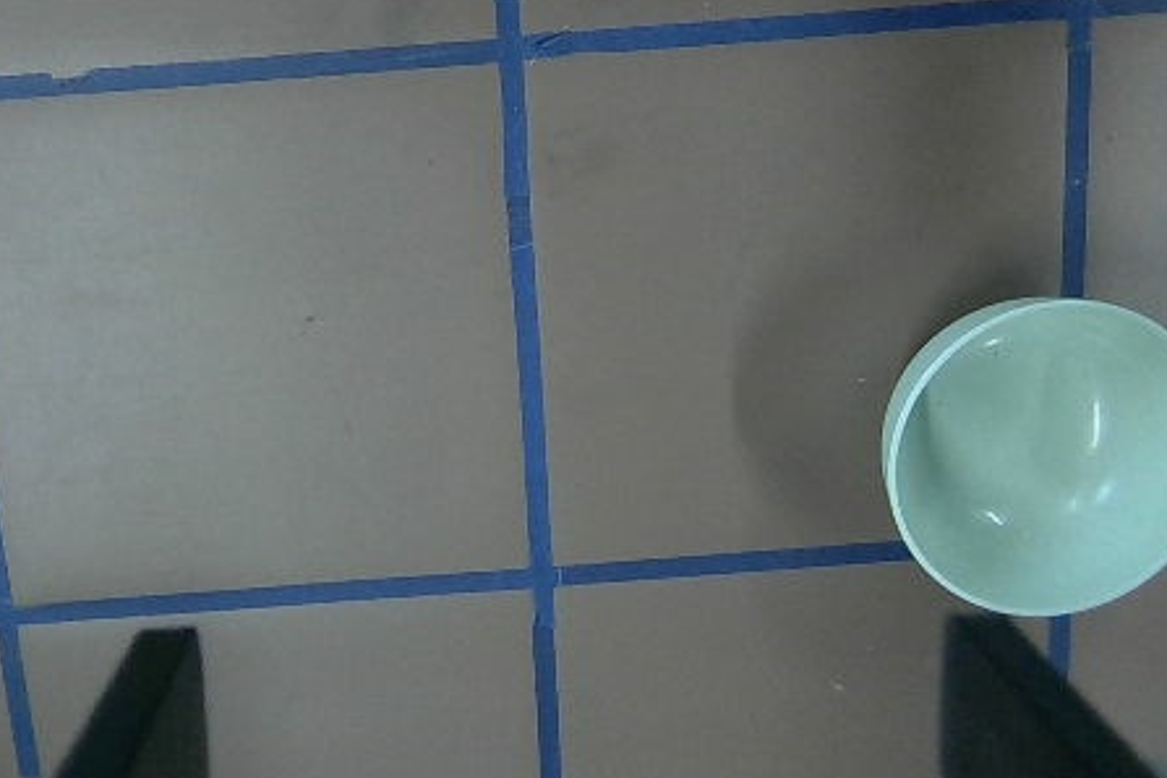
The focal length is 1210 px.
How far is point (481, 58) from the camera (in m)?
0.506
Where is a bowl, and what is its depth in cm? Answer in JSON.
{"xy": [1053, 434], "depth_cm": 53.3}
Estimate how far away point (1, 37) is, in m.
0.500
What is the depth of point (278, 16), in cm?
50.1
